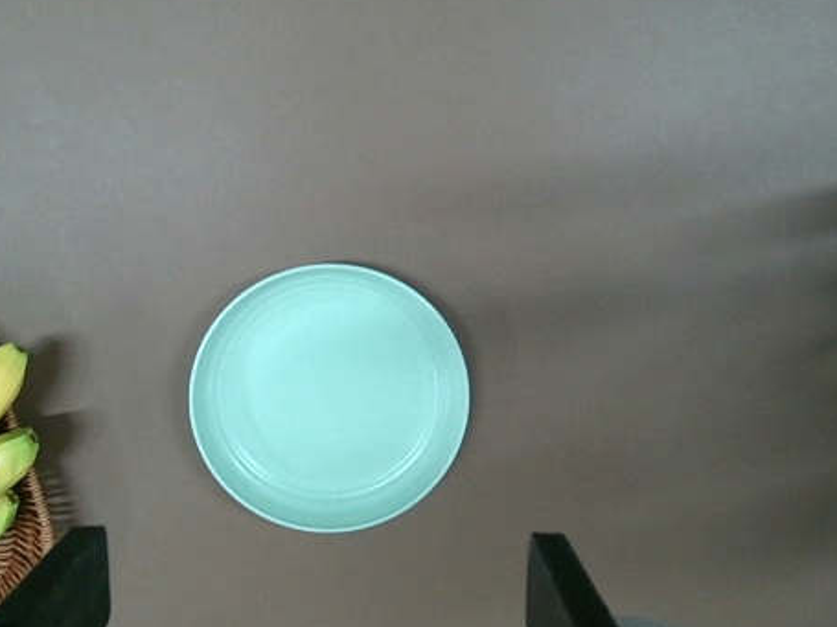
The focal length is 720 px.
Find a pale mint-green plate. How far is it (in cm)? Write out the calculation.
Location: (328, 377)
Edge pixels: (190, 398), (468, 398)
Size in pixels = 468 - 190 = 278 px
True size: about 20.0 cm
Depth = focal length * true size / size in pixels = 720 * 20.0 / 278 = 51.8 cm
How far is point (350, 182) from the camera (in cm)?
50.6
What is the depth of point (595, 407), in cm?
54.3
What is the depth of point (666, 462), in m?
0.55
